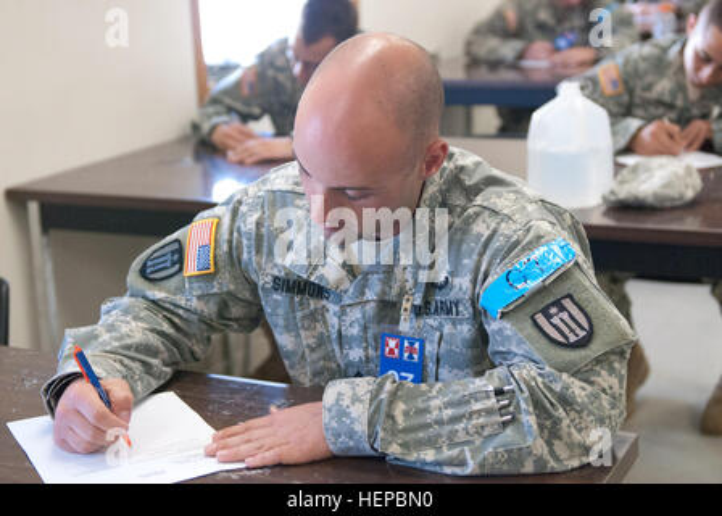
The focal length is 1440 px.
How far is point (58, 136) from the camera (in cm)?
283.5
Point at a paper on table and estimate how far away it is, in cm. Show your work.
Position in the image: (120, 465)
Edges: (26, 453), (242, 463)
Size in the image = √((242 − 26)² + (463 − 453)²) = 216 px
Actual size ≈ 25.6 cm
Depth = focal length × actual size / size in the image = 1440 × 25.6 / 216 = 170.7 cm
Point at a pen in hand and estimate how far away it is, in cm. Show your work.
Position in the image: (94, 381)
Edges: (74, 347), (131, 445)
Size in the image = √((131 − 74)² + (445 − 347)²) = 113 px
Actual size ≈ 13.8 cm
Depth = focal length × actual size / size in the image = 1440 × 13.8 / 113 = 175.9 cm
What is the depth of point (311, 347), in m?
1.933
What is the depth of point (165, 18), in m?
3.152
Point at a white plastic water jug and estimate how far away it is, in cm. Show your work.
Position in the image: (571, 150)
Edges: (568, 83), (574, 207)
Size in the image = √((574 − 568)² + (207 − 83)²) = 124 px
Actual size ≈ 22.6 cm
Depth = focal length × actual size / size in the image = 1440 × 22.6 / 124 = 262.5 cm
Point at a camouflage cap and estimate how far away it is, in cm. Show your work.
Position in the image: (655, 184)
Edges: (605, 194), (700, 178)
Size in the image = √((700 − 605)² + (194 − 178)²) = 96 px
Actual size ≈ 17.1 cm
Depth = focal length × actual size / size in the image = 1440 × 17.1 / 96 = 256.5 cm
